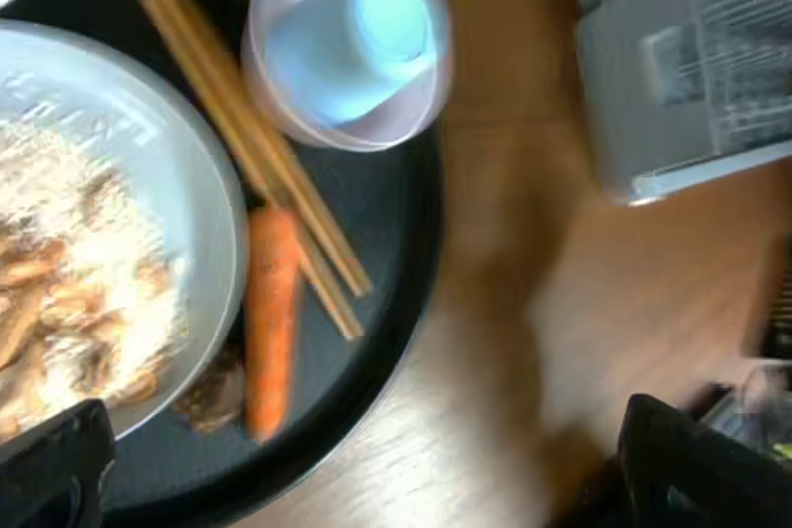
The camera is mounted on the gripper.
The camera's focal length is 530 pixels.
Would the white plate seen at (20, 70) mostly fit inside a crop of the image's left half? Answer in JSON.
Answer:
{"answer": "yes"}
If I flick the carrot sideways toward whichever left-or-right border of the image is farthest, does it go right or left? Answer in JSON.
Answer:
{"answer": "right"}
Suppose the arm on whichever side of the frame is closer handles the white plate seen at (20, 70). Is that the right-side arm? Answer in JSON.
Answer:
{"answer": "no"}
